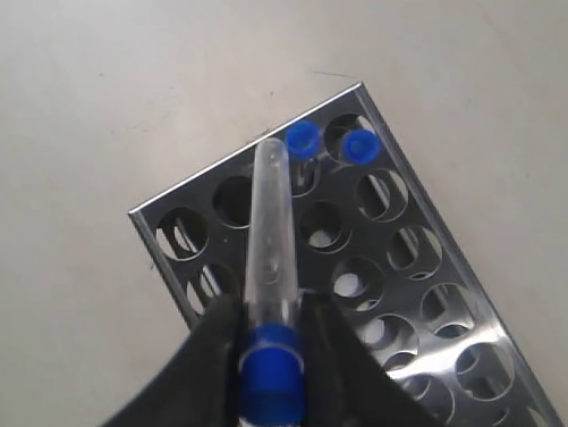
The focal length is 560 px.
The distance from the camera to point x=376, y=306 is 0.222 m.
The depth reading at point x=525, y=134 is 0.310 m.
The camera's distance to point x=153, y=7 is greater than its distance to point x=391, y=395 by 0.232 m.
